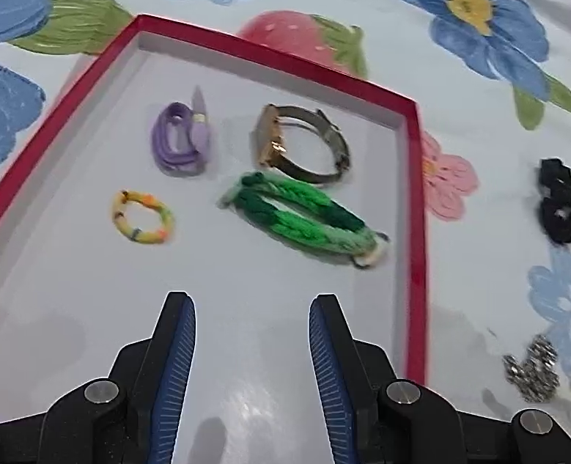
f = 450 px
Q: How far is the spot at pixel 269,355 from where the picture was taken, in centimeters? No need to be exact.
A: 21cm
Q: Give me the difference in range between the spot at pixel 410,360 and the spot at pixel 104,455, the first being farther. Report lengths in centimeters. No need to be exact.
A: 14cm
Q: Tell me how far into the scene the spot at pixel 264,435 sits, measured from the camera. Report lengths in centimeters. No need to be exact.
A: 19cm
